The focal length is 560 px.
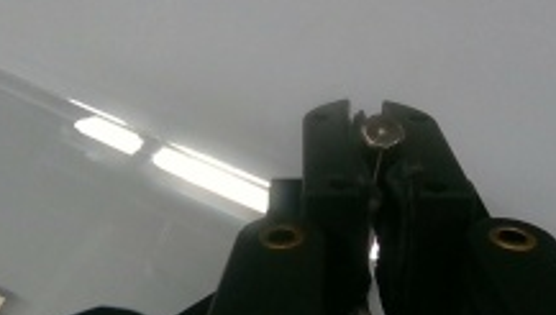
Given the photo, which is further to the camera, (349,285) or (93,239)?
(93,239)

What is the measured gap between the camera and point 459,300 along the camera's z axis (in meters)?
0.080

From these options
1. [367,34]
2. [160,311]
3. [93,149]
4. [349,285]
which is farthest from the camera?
[367,34]

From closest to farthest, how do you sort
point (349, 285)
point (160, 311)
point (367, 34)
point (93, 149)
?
1. point (349, 285)
2. point (160, 311)
3. point (93, 149)
4. point (367, 34)

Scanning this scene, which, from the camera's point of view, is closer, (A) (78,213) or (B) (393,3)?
(A) (78,213)

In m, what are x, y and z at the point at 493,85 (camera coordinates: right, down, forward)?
(0.071, -0.024, 0.178)

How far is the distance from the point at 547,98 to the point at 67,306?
0.504 feet

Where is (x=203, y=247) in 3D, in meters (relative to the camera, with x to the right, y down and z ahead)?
(-0.020, 0.024, 0.152)

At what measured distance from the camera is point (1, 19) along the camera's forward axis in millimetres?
197

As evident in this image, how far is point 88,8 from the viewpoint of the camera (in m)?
0.199

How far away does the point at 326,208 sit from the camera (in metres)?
0.081

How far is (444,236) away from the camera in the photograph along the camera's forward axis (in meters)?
0.078

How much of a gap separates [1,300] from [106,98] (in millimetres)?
65

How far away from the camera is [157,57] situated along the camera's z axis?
7.36 inches

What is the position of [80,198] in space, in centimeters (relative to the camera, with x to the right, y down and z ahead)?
(-5.5, 1.1, 16.0)

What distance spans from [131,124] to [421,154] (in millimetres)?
109

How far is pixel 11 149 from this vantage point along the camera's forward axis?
16.9 cm

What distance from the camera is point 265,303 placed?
6.4 cm

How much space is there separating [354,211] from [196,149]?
95mm

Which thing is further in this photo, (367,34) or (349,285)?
(367,34)

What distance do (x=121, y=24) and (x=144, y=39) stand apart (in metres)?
0.012

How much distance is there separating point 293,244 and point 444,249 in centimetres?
2.2

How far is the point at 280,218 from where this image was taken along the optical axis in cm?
8.0
